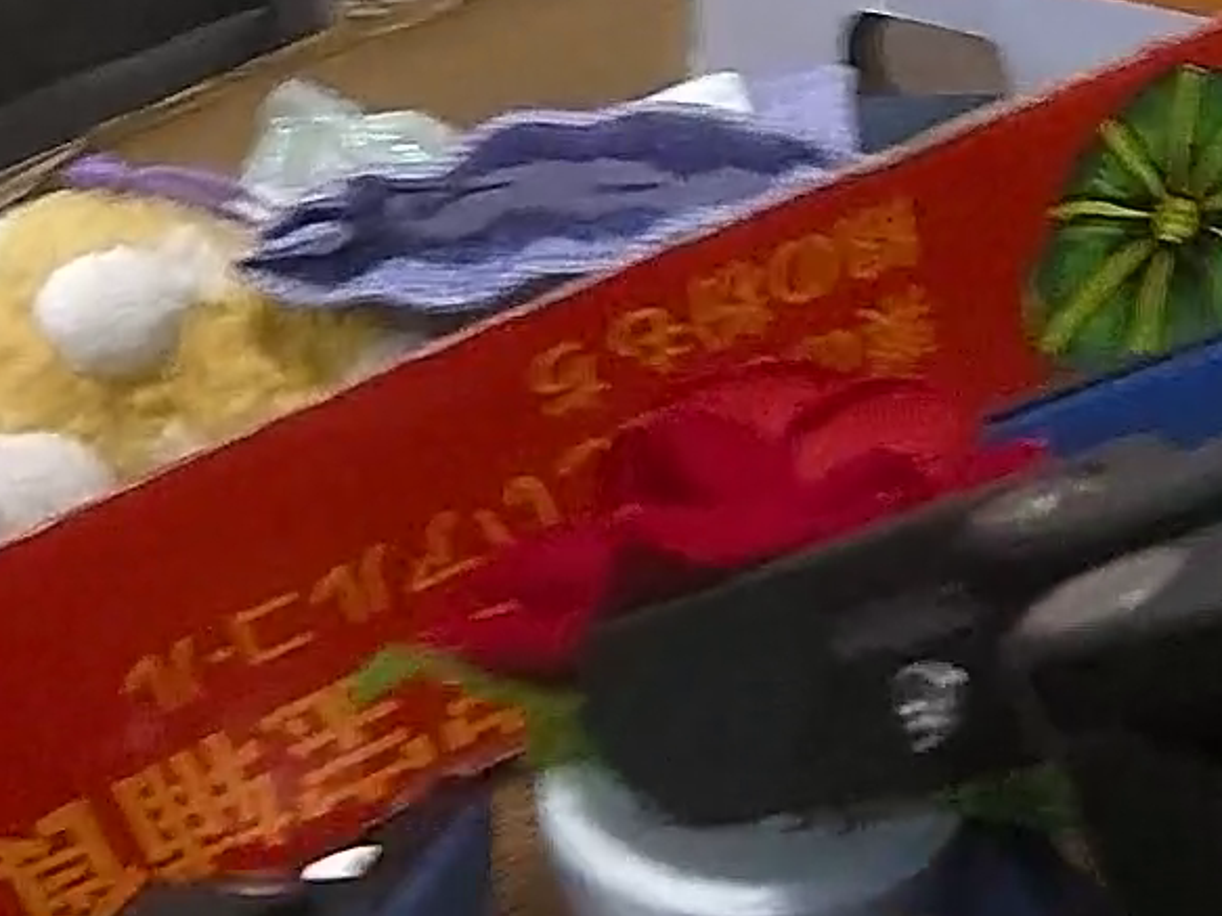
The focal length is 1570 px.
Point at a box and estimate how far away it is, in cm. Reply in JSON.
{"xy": [116, 705], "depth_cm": 18.4}
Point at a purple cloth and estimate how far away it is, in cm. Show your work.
Position in the image: (535, 202)
Edge pixels: (267, 295), (759, 121)
Span in the image = sqrt((759 - 267)^2 + (295 - 121)^2) = 522 px
Real span ≈ 7.6 cm
Depth = focal length * real span / span in the image = 1570 * 7.6 / 522 = 22.9 cm
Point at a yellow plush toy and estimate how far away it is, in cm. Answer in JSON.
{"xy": [93, 336], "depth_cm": 21.7}
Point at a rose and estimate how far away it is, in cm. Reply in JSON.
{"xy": [699, 514], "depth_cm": 11.9}
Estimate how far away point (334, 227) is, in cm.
22.0
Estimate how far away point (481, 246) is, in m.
0.227
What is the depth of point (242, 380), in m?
0.232
